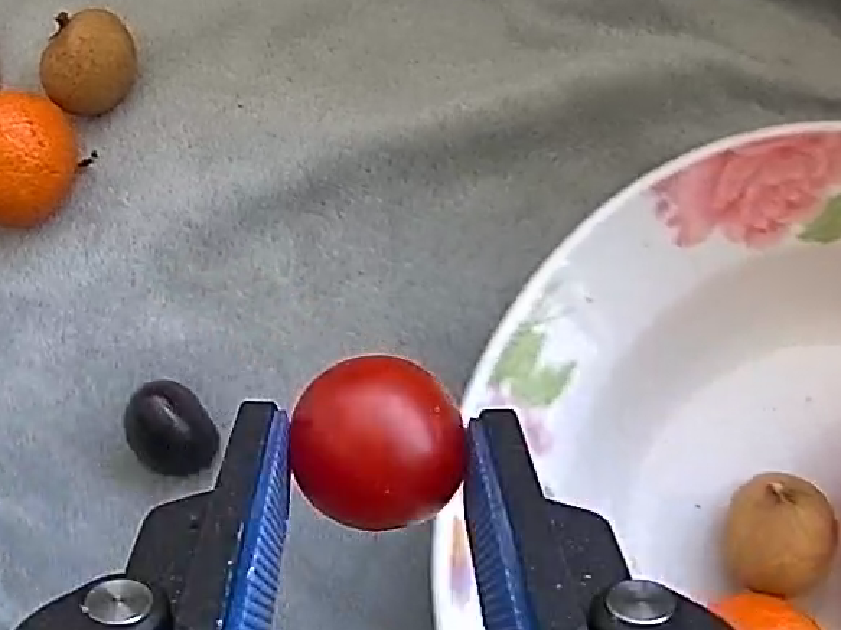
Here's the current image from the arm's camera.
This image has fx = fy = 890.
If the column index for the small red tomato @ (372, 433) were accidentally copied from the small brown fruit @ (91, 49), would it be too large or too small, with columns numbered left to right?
too small
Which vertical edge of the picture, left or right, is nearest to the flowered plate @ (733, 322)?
right
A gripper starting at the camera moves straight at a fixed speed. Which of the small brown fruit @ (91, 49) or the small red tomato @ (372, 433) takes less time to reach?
the small red tomato
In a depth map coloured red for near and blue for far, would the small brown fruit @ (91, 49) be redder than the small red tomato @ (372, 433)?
no
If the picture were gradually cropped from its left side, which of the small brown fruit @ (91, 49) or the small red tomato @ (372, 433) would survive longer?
the small red tomato
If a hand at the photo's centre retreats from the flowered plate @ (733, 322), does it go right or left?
left
